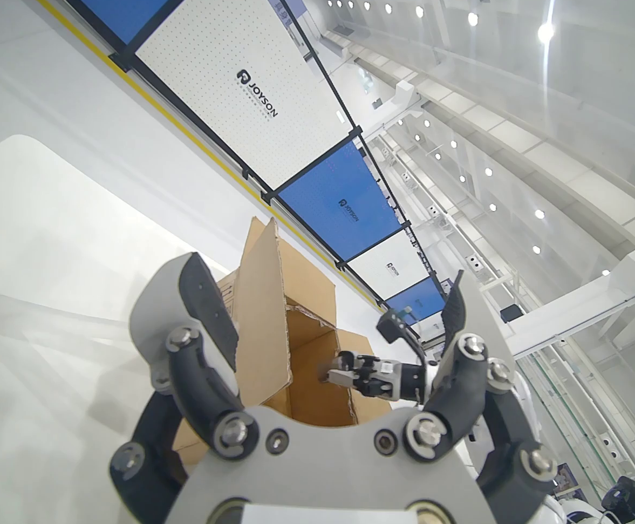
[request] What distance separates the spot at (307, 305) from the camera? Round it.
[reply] I'd say 0.6 m.
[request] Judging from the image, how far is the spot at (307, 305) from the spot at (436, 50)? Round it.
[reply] I'd say 7.6 m.
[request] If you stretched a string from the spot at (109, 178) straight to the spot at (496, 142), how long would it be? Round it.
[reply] Looks like 6.9 m.
